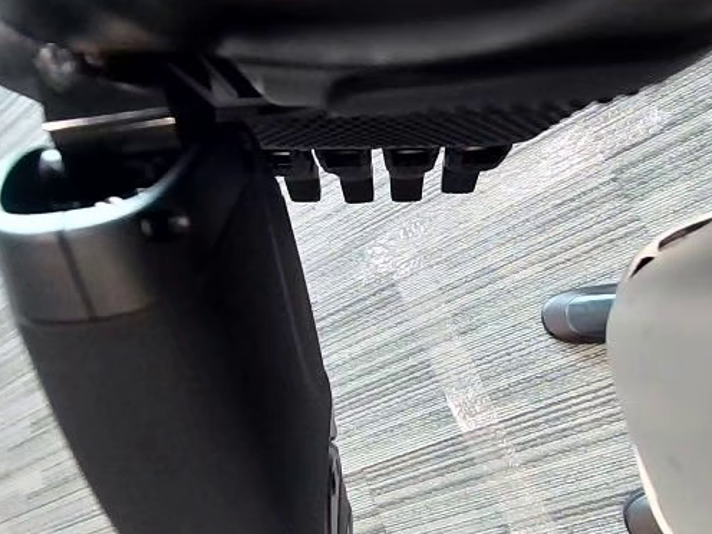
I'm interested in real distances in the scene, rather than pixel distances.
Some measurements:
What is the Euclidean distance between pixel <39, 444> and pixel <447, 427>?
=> Close to 83 cm.
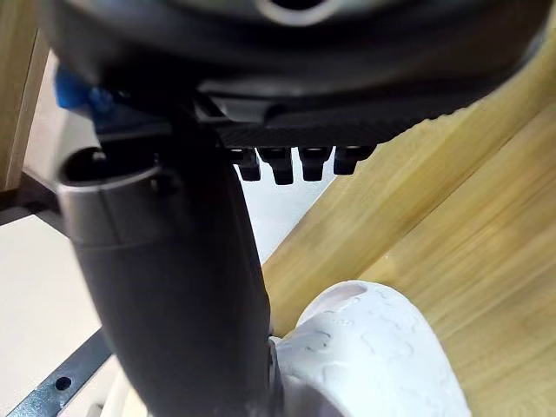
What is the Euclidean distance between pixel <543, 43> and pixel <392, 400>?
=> Close to 16 cm.
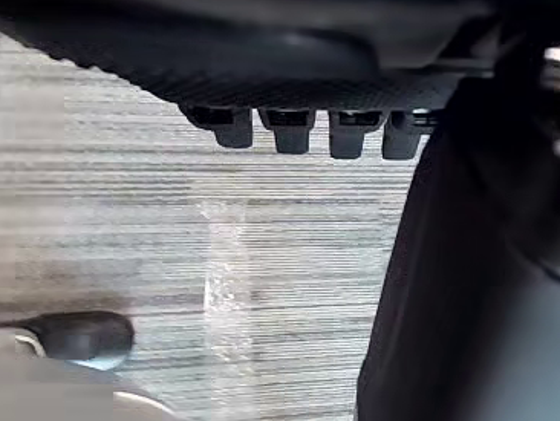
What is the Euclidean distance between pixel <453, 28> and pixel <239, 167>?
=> Close to 51 cm.
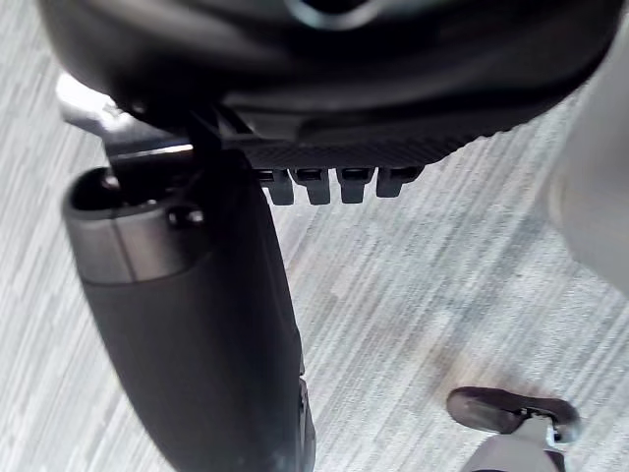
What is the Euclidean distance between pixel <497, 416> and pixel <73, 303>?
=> Close to 125 cm.
